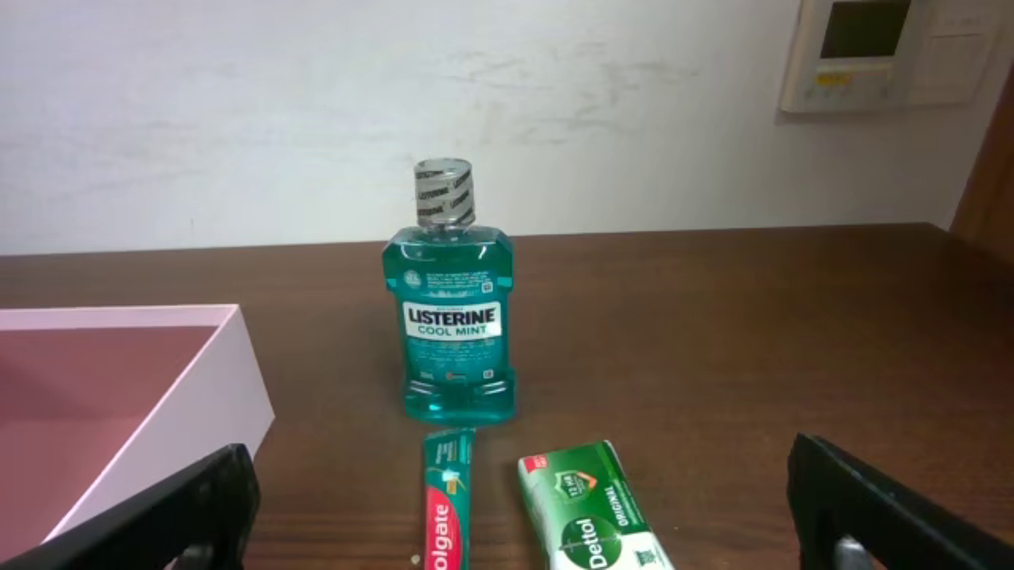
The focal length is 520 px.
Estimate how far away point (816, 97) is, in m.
0.557
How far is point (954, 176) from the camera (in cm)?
62.0
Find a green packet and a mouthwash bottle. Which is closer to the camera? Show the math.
Green packet: at (593, 529), depth ≈ 25.0 cm
Mouthwash bottle: at (449, 258), depth ≈ 29.8 cm
Comparison: 25.0 < 29.8
Closer to the camera: green packet
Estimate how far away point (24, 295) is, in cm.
53.0
